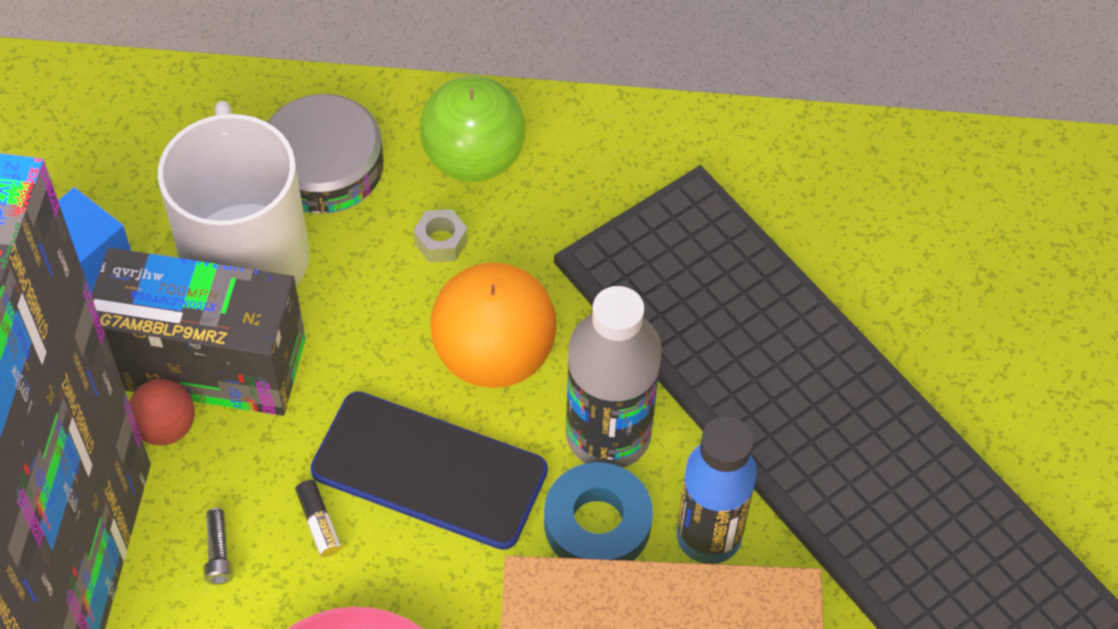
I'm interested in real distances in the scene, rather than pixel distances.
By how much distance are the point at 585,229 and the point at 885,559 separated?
12.55 inches

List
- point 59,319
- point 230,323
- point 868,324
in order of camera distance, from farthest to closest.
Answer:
point 868,324 > point 230,323 > point 59,319

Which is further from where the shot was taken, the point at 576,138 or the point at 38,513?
the point at 576,138

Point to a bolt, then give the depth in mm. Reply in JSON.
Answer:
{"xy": [217, 549], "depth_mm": 1221}

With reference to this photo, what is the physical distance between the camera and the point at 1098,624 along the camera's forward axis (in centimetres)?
120.2

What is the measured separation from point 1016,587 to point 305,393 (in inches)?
18.70

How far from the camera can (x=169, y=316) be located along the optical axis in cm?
123.3

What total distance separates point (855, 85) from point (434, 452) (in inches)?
52.53

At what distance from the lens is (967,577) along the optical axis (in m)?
1.217

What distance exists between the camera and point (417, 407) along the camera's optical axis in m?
1.294

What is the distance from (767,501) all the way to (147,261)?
427mm

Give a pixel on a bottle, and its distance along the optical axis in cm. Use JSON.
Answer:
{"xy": [612, 380], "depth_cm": 117.7}

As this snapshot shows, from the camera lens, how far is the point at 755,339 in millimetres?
1306

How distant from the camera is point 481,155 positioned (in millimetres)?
1342

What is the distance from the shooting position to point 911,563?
1222mm

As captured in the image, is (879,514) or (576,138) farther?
(576,138)

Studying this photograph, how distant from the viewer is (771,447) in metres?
1.263

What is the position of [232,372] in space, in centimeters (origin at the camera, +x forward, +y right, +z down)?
(124.8, -20.8, 3.7)

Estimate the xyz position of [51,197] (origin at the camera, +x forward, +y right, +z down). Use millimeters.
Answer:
(1001, -260, -60)
